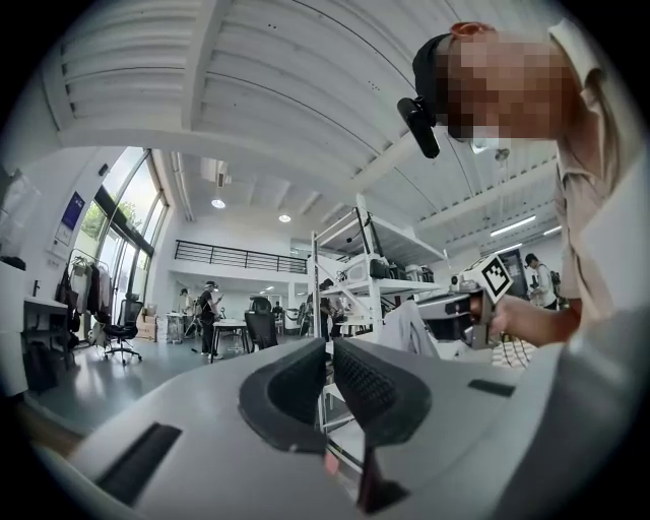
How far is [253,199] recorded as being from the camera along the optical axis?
5931 millimetres

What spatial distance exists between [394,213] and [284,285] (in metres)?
6.031

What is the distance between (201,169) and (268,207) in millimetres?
3222

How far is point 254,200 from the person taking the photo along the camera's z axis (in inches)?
236.21

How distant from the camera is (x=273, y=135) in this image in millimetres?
1232

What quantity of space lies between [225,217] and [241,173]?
2.326 m

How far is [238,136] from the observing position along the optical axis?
42.82 inches

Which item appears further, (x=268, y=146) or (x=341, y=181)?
(x=341, y=181)

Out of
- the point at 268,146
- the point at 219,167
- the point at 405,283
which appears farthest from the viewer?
the point at 219,167

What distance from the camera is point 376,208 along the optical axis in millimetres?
2230

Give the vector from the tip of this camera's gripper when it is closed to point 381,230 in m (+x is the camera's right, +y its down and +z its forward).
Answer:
(0.405, -0.256, 0.972)

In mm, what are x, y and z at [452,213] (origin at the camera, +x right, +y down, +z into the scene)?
(2394, -824, 2338)

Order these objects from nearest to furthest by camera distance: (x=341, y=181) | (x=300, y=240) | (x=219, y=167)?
1. (x=341, y=181)
2. (x=219, y=167)
3. (x=300, y=240)

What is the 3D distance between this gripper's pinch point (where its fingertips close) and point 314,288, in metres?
1.147

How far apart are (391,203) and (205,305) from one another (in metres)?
4.106

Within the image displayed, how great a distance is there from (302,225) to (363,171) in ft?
20.540

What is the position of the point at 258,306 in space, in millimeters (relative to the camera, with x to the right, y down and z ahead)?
(-715, 523, 1513)

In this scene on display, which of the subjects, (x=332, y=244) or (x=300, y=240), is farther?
(x=300, y=240)

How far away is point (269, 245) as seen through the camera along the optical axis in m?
6.741

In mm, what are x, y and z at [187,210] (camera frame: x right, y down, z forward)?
(-5394, -1825, 4628)

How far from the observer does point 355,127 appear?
3.992ft

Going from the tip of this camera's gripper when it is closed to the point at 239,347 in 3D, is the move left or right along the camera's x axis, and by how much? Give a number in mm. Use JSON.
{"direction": "left", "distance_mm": 2303}

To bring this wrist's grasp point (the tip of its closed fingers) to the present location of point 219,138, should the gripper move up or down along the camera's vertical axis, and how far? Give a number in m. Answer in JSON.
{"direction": "up", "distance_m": 1.106}

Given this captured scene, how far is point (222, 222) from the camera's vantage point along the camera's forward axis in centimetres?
582.3

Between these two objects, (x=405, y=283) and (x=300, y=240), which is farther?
(x=300, y=240)

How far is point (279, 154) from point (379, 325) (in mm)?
1643

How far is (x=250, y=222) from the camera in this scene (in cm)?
644.2
